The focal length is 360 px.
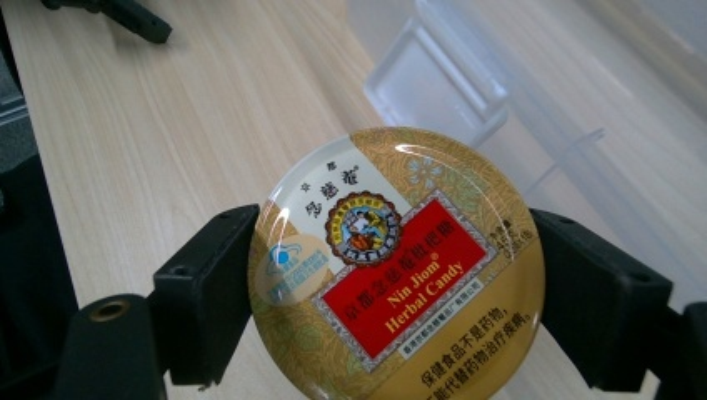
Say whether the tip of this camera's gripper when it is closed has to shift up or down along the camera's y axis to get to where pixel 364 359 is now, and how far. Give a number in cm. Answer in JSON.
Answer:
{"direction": "down", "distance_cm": 2.4}

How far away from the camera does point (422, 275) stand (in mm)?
73

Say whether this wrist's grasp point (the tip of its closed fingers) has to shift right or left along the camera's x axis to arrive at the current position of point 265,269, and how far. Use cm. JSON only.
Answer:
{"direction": "left", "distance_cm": 2.7}

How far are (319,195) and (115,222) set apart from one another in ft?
0.688

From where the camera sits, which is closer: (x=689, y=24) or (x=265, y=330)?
(x=265, y=330)

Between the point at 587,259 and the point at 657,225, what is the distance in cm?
21.0

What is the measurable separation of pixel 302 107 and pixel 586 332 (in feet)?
0.737

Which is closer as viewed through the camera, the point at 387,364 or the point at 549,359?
the point at 387,364

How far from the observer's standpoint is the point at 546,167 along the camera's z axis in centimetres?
23.8

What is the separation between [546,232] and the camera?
8.1 cm

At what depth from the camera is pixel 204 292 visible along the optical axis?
6.3 cm

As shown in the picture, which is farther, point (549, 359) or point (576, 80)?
point (576, 80)

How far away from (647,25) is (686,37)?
0.027 metres

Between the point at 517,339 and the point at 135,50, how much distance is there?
326mm

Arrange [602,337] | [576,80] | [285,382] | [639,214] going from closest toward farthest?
[602,337], [285,382], [639,214], [576,80]

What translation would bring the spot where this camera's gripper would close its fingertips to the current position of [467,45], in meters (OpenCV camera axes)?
(0.038, -0.069, 0.034)

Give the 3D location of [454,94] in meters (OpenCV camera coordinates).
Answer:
(0.046, -0.048, 0.165)

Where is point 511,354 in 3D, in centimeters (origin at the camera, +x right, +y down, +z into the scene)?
(3.0, 3.0, 7.0)

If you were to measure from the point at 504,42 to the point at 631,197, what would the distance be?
0.142m

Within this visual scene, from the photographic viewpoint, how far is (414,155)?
0.079 metres

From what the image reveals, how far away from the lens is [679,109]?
25.2 cm

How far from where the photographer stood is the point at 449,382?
0.225 feet

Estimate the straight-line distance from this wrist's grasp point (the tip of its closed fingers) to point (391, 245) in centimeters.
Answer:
3.8

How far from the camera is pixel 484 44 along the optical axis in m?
0.146

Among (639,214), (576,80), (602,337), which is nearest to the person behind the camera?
(602,337)

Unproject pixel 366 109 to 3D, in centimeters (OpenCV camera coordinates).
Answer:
(0.9, -6.4, 25.7)

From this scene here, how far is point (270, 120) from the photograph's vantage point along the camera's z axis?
0.835 feet
